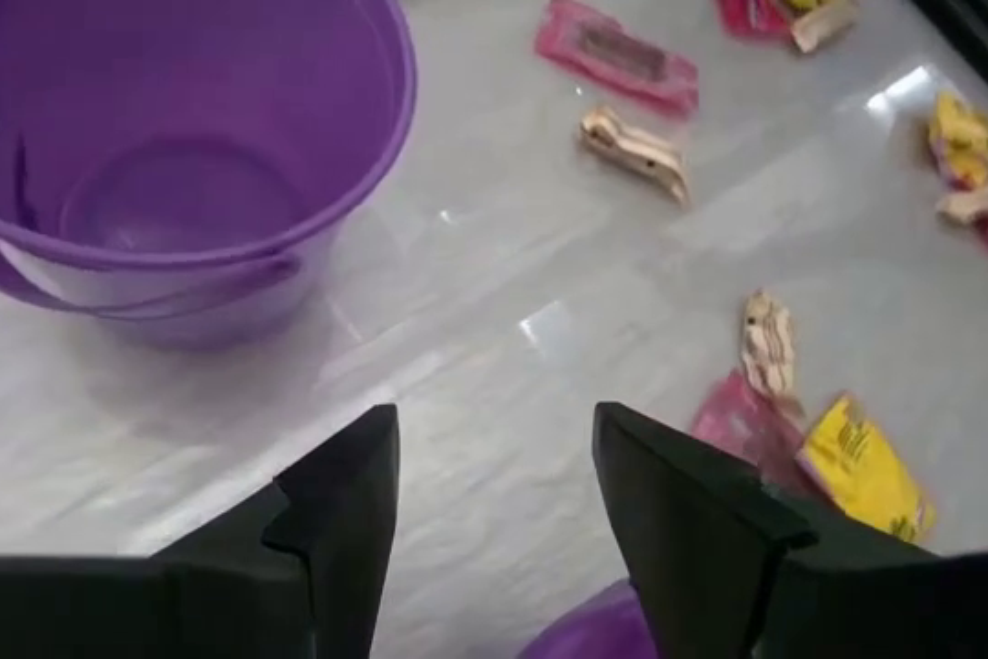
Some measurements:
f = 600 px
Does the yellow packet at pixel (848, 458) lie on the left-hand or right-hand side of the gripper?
right
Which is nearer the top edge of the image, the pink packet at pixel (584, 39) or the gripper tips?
the pink packet at pixel (584, 39)
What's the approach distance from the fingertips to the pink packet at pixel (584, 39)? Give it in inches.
12.7in
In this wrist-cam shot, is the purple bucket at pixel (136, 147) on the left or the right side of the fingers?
left
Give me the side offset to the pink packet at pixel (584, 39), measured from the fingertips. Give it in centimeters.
right: 8.1cm
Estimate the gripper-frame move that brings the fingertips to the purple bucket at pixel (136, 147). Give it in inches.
left: 5.7in, then up: 1.8in, then forward: 7.0in
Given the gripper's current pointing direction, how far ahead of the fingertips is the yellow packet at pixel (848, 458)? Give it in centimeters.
17.1cm
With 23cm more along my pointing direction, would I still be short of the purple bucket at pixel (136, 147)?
nope
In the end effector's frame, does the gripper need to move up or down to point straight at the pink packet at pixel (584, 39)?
up
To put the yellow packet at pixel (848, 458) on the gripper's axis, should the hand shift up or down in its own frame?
down
